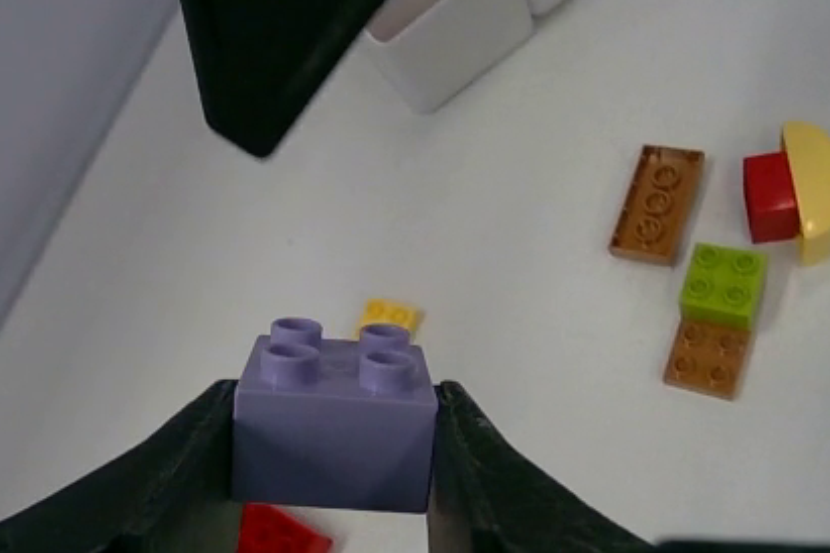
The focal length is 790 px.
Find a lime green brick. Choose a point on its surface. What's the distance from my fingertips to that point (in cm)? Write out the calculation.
Where the fingertips would meet: at (330, 400), depth ≈ 14.9 cm
Lime green brick: at (723, 277), depth ≈ 35.9 cm
Forward = object depth − fingertip depth = 35.9 − 14.9 = 21.0 cm
Right of the fingertips ≈ 17.2 cm
Down from the fingertips ≈ -3.2 cm
Straight-line distance = √(forward² + right² + down²) = √(21.0² + 17.2² + (-3.2)²) = 27.3 cm
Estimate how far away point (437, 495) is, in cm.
11.9
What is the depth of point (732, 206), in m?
0.399
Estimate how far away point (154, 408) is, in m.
0.504
